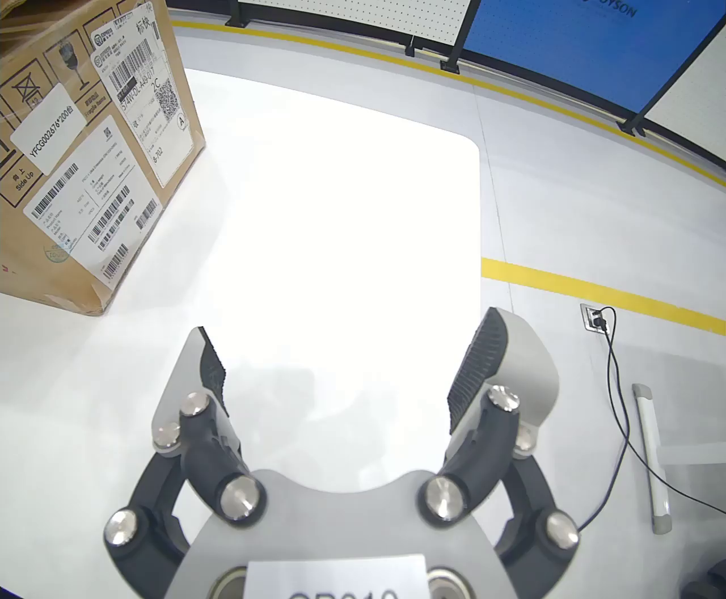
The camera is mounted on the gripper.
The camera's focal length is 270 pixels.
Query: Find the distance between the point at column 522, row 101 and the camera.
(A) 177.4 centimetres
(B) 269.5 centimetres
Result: (A) 177.4 centimetres
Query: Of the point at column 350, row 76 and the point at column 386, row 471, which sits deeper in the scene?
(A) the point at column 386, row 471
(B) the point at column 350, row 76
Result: (B) the point at column 350, row 76
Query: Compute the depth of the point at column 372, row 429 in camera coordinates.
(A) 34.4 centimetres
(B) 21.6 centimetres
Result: (B) 21.6 centimetres
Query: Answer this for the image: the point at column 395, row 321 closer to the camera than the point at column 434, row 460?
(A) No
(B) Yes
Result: (A) No
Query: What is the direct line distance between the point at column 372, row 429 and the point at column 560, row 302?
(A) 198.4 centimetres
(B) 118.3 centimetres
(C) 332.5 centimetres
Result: (B) 118.3 centimetres
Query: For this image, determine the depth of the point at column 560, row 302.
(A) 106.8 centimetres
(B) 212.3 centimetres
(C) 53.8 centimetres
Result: (A) 106.8 centimetres
